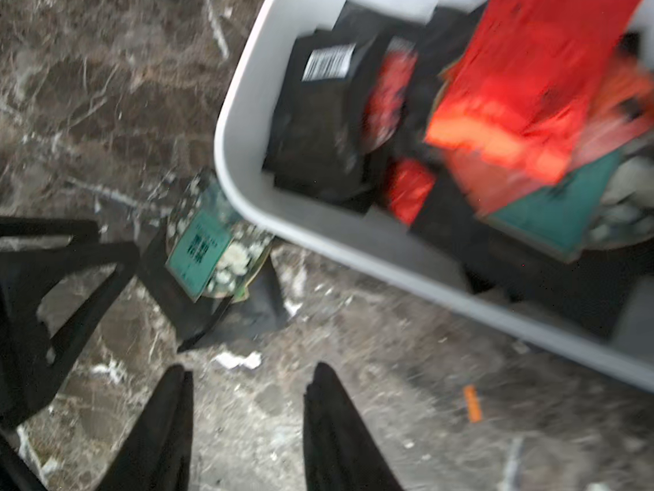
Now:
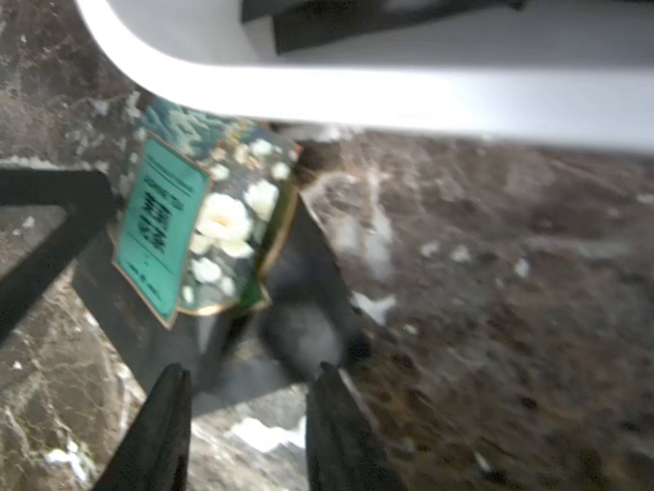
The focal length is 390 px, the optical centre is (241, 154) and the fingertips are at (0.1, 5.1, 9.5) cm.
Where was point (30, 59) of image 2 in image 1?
[123, 130]
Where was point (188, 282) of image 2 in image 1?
[211, 281]
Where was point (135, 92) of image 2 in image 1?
[197, 177]
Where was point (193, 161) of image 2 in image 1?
[225, 226]
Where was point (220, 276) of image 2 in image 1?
[228, 281]
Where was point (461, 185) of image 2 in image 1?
[334, 265]
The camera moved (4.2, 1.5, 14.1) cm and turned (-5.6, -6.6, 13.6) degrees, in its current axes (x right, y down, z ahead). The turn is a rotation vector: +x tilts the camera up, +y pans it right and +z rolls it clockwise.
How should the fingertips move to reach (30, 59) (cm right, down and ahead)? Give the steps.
In image 1: (123, 130)
Lens distortion: small
Corrected for the turn = (123, 130) rotated by (5.6, 6.6, -13.6) degrees = (163, 116)
Disparity in x = 163 - 30 = 133 px
Pixels from centre = 163 - 241 = -78 px
Depth = (focal length * move right - pixels from centre * move ahead) / disparity = (390 * 4.2 - (-78) * 14.1) / 133 = (1638 - (-1099.8)) / 133 = 2737.8 / 133 = 20.6 cm
Right of the camera ~ -11.2 cm
Down from the camera ~ -4.7 cm
Offset = (right, down, depth) - fingertips = (-11.2, -4.7, 20.6) - (0.1, 5.1, 9.5) = (-11.3, -9.8, 11.1) cm
Between the fingers? no
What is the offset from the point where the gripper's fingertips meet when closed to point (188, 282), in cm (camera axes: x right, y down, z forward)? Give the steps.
In image 1: (211, 281)
Lens distortion: small
Corrected for the turn = (211, 281) rotated by (5.6, 6.6, -13.6) degrees = (281, 239)
Disparity in x = 281 - 188 = 93 px
Pixels from centre = 281 - 241 = 40 px
Depth = (focal length * move right - pixels from centre * move ahead) / disparity = (390 * 4.2 - 40 * 14.1) / 93 = (1638 - 564) / 93 = 1074 / 93 = 11.5 cm
Right of the camera ~ -1.6 cm
Down from the camera ~ 3.6 cm
Offset = (right, down, depth) - fingertips = (-1.6, 3.6, 11.5) - (0.1, 5.1, 9.5) = (-1.7, -1.5, 2.0) cm
Between the fingers? no
